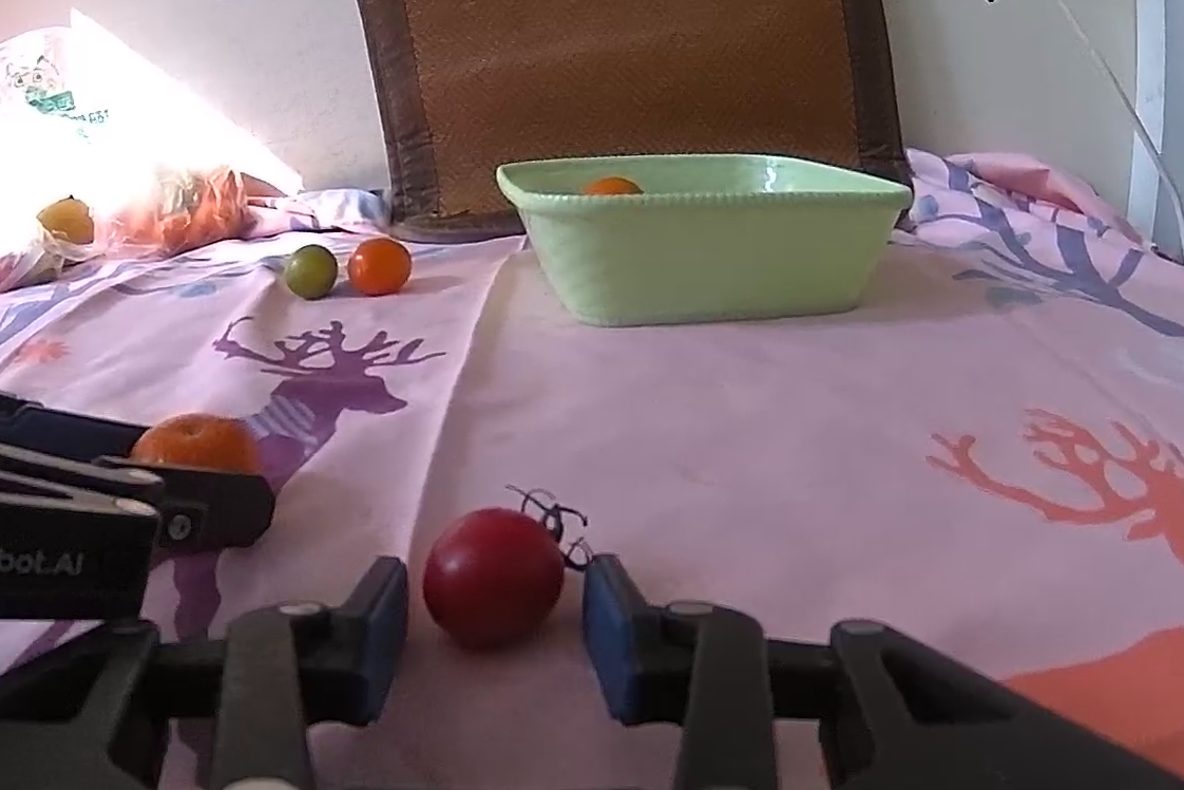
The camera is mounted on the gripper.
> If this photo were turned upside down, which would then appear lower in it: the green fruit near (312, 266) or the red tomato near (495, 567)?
The green fruit.
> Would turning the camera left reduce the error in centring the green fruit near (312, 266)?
Yes.
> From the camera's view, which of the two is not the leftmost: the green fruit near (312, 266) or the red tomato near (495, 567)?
The red tomato.
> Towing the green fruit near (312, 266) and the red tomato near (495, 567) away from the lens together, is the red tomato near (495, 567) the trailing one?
Yes.
